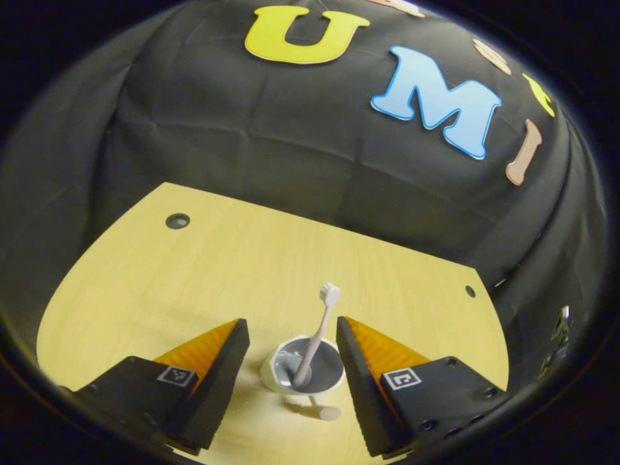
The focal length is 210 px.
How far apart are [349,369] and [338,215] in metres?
0.59

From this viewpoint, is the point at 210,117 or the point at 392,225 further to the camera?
the point at 392,225

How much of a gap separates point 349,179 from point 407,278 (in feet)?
1.19

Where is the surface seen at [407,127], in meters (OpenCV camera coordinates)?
(0.296, -0.349, 0.491)

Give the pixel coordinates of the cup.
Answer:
(325, 368)

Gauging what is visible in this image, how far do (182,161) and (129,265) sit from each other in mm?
458

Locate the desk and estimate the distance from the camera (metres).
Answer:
(185, 277), 0.300 metres

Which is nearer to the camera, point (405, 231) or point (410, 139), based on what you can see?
point (410, 139)

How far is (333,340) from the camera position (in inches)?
11.83

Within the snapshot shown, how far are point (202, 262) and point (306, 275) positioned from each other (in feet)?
0.67

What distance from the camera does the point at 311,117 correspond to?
0.50 meters

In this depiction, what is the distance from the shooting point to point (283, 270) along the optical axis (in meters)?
0.40

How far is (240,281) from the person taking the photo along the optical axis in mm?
340

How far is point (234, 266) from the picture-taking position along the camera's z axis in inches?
14.23

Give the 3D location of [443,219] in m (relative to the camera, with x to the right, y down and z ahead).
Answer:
(0.495, -0.056, 0.646)

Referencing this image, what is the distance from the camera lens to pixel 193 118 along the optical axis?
1.542 feet

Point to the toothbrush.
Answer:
[316, 341]

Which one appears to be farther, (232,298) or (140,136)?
(140,136)

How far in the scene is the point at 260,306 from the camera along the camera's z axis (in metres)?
0.31

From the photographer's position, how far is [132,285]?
0.780ft
